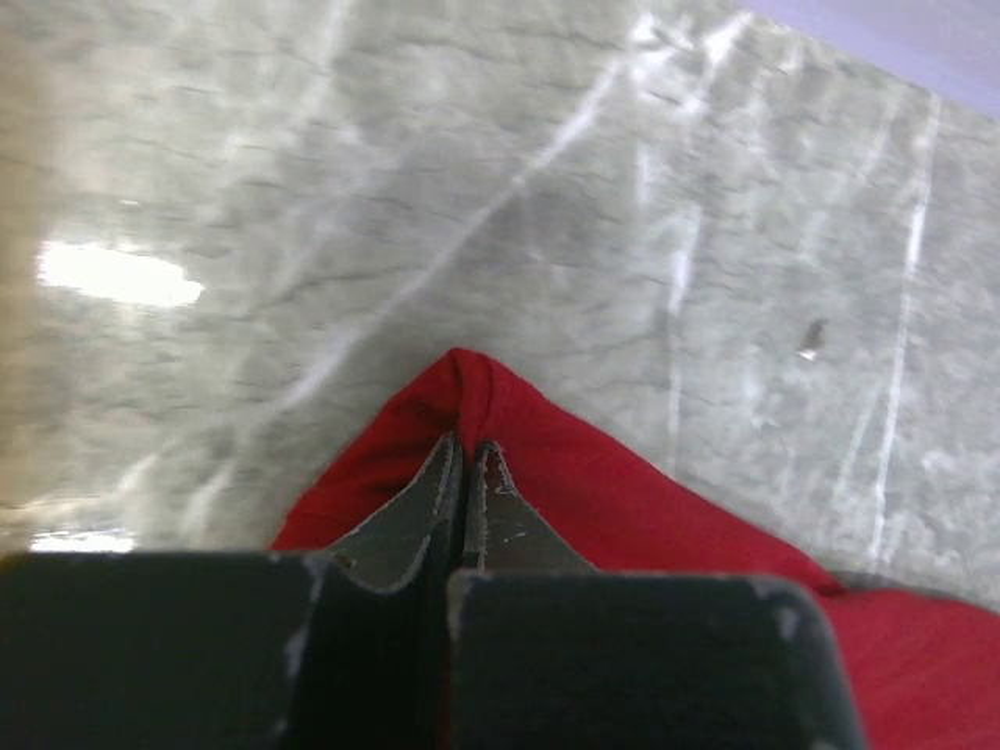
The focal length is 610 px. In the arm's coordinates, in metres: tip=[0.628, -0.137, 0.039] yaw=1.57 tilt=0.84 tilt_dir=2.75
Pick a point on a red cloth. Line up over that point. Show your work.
Red cloth: pixel (922, 657)
Where the gripper would land: (452, 438)
Error right in the picture ~ 0.200 m
Error up in the picture ~ -0.105 m
Picture right, in the arm's axes = (cos(yaw), sin(yaw)) = (cos(1.57), sin(1.57)) = (0.001, 1.000)
Picture up, in the arm's axes = (-sin(yaw), cos(yaw)) = (-1.000, 0.001)
Move = error right * picture right + error up * picture up = 0.200 * (0.001, 1.000) + (-0.105) * (-1.000, 0.001) = (0.105, 0.200) m
Goal = tip + move = (0.628, -0.137) + (0.105, 0.200) = (0.733, 0.063) m
Distance to move = sqrt(0.105**2 + 0.200**2) = 0.226 m
Lined up already (within 0.02 m)? 0.226 >= 0.02, so no
